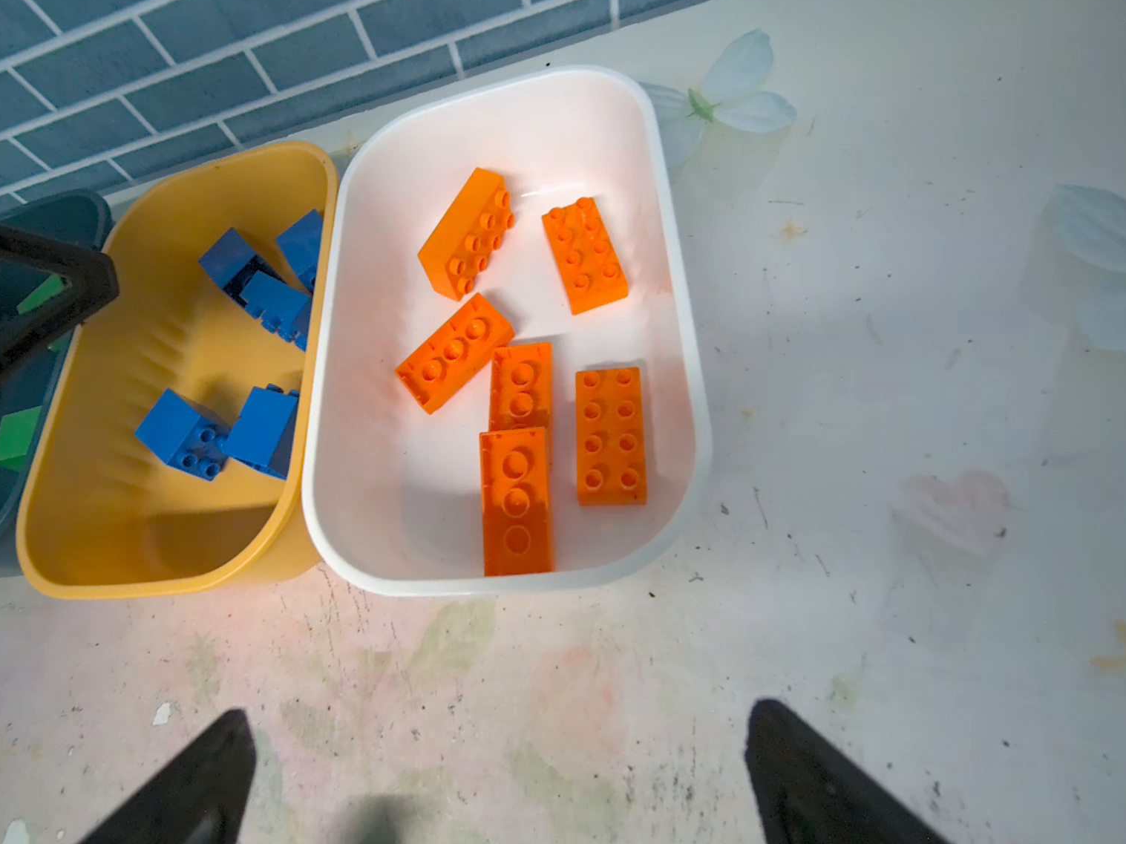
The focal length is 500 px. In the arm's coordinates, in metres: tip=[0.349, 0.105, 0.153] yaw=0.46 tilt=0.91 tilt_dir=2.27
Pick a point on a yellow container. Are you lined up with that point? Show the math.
Yellow container: pixel (128, 529)
Where the gripper would land if lowered vertically: (584, 697)
Error right in the picture ≈ -0.261 m
Error up in the picture ≈ 0.084 m
Picture right, in the arm's axes = (cos(yaw), sin(yaw)) = (cos(0.46), sin(0.46)) = (0.896, 0.444)
Picture up, in the arm's axes = (-sin(yaw), cos(yaw)) = (-0.444, 0.896)
Move = error right * picture right + error up * picture up = -0.261 * (0.896, 0.444) + 0.084 * (-0.444, 0.896) = (-0.271, -0.041) m
Target = tip + move = (0.349, 0.105) + (-0.271, -0.041) = (0.078, 0.064) m
Distance to move = sqrt((-0.271)^2 + (-0.041)^2) = 0.274 m
Lined up (within 0.02 m)? 0.274 >= 0.02, so no
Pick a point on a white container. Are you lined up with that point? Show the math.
White container: pixel (559, 131)
Where the gripper would land if lowered vertically: (584, 697)
Error right in the picture ≈ 0.013 m (measured parallel to the ground, though from here the point appears left of the landing spot)
Error up in the picture ≈ 0.270 m
Picture right, in the arm's axes = (cos(yaw), sin(yaw)) = (cos(0.46), sin(0.46)) = (0.896, 0.444)
Picture up, in the arm's axes = (-sin(yaw), cos(yaw)) = (-0.444, 0.896)
Move = error right * picture right + error up * picture up = 0.013 * (0.896, 0.444) + 0.270 * (-0.444, 0.896) = (-0.108, 0.248) m
Target = tip + move = (0.349, 0.105) + (-0.108, 0.248) = (0.241, 0.353) m
Distance to move = sqrt((-0.108)^2 + 0.248^2) = 0.270 m
Lined up (within 0.02 m)? 0.270 >= 0.02, so no
